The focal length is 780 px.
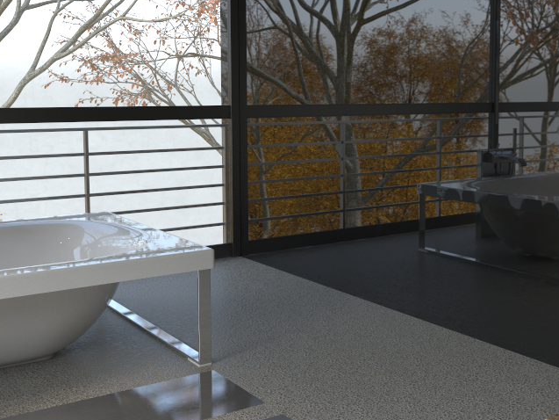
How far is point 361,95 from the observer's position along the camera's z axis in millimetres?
4291

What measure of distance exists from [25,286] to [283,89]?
2462 mm

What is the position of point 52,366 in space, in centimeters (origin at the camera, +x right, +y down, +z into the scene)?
(-97, 67, 346)

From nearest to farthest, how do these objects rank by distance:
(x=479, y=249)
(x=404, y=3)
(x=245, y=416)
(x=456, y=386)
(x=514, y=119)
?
(x=245, y=416) → (x=456, y=386) → (x=514, y=119) → (x=479, y=249) → (x=404, y=3)

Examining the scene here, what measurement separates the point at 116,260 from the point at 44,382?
0.59 m

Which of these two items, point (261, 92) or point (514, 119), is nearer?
point (514, 119)

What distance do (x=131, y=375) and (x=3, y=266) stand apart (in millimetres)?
1083

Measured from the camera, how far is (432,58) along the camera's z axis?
149 inches

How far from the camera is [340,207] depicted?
4.56 metres

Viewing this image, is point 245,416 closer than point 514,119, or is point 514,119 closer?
point 245,416

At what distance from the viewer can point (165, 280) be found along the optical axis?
16.3 ft

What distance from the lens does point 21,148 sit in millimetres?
6300

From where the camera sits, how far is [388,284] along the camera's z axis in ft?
13.9

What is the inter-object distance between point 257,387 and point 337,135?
71.4 inches

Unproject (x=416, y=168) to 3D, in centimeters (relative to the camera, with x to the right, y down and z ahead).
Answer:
(70, -21, 396)

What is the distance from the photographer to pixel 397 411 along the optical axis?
9.51 ft

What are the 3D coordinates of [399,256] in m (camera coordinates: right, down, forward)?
(0.64, 0.24, 4.14)

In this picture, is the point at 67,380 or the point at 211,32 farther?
the point at 211,32

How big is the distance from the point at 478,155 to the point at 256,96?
81.9 inches

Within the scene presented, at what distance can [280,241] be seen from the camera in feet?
17.0

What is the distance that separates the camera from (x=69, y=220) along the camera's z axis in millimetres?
4170

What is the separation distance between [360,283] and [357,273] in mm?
57

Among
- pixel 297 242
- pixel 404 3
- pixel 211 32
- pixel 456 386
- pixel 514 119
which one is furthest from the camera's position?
pixel 211 32
